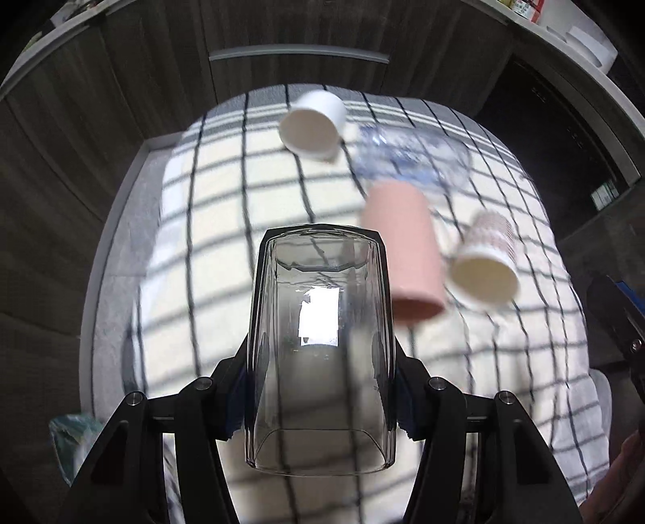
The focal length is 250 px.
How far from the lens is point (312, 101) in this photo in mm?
212

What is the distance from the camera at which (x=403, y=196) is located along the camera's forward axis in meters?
0.182

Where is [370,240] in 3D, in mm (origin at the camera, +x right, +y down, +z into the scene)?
(20, -13, 95)

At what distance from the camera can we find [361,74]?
637mm

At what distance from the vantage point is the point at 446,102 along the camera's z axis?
0.692m

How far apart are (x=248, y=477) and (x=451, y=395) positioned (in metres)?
0.182

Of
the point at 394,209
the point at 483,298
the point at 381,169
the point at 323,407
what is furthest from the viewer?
the point at 381,169

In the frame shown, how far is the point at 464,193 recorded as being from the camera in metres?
0.273

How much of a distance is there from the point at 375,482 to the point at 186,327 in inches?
8.34

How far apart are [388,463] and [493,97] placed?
1071 mm

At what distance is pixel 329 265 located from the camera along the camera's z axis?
0.293 ft

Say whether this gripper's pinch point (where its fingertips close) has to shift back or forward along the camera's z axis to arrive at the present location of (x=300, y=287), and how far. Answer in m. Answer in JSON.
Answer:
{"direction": "back", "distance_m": 0.044}

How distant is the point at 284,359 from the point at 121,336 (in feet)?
2.801

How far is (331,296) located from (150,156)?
4.102 ft

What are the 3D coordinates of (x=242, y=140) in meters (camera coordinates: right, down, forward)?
(-0.098, -0.169, 0.269)

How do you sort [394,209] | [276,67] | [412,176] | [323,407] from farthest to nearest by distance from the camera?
[276,67]
[412,176]
[394,209]
[323,407]

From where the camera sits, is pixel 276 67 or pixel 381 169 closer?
pixel 381 169

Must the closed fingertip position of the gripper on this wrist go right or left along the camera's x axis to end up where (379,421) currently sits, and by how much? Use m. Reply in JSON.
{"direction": "right", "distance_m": 0.021}

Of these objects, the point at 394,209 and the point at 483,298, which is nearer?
the point at 394,209

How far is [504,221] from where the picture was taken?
0.642 feet

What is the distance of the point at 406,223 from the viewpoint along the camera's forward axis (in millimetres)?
167

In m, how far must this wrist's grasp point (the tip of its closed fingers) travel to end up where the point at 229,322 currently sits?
0.097

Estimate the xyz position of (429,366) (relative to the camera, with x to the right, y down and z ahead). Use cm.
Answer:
(9.7, 8.1, 19.3)

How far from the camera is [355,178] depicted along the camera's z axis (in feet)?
0.854

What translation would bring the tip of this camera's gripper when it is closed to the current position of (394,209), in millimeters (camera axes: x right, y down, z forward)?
(57, -83, 44)

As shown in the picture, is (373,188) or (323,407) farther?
(373,188)

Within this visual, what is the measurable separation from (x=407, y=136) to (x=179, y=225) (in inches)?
9.83
